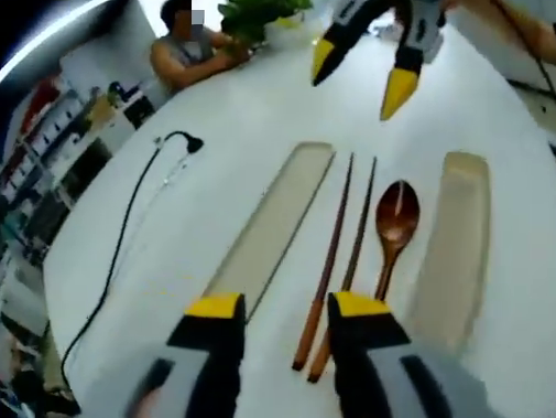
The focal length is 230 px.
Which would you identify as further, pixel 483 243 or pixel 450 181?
pixel 450 181

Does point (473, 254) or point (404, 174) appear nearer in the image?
point (473, 254)

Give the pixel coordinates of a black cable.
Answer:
[122, 236]

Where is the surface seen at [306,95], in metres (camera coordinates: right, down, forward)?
(0.053, -0.216, 0.401)

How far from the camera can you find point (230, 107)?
0.498 meters

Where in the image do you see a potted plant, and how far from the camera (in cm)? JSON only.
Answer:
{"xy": [260, 2], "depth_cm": 57.4}

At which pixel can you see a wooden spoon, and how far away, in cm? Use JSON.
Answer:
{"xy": [395, 226], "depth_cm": 17.1}

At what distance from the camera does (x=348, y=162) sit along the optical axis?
0.253 metres

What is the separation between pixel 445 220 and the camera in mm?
164

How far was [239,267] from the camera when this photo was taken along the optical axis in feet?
0.721

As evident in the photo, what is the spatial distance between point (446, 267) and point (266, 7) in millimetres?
908

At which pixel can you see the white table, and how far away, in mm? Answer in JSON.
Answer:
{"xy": [205, 185], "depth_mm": 329}

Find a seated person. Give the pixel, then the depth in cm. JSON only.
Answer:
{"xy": [187, 41], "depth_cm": 87.3}

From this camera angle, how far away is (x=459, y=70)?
0.295 meters

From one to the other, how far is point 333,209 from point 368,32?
30.18 inches

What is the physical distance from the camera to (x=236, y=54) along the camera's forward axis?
0.776 m

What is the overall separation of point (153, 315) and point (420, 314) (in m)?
0.263

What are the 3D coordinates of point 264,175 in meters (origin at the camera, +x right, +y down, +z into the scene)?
(-0.017, -0.042, 0.292)

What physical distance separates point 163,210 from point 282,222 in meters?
0.211

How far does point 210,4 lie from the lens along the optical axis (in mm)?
2001

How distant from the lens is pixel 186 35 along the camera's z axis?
84.4 cm

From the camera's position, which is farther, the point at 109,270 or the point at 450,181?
the point at 109,270
